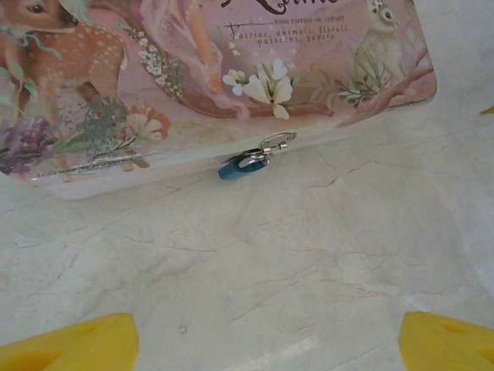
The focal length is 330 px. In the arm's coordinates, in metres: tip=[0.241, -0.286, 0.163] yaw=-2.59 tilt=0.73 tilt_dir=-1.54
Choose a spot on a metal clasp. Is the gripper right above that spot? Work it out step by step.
Metal clasp: at (255, 160)
Spot straight below the gripper: (180, 289)
Gap right in the picture ≈ 0.031 m
Gap up in the picture ≈ 0.076 m
Picture right, in the arm's axes = (cos(yaw), sin(yaw)) = (cos(-2.59), sin(-2.59)) = (-0.852, -0.524)
Picture up, in the arm's axes = (-sin(yaw), cos(yaw)) = (0.524, -0.852)
Move = gap right * picture right + gap up * picture up = 0.031 * (-0.852, -0.524) + 0.076 * (0.524, -0.852) = (0.013, -0.081) m
Goal = tip + move = (0.241, -0.286) + (0.013, -0.081) = (0.254, -0.367) m
Distance to move = sqrt(0.013^2 + (-0.081)^2) = 0.082 m
Lined up (within 0.02 m)? 0.082 >= 0.02, so no
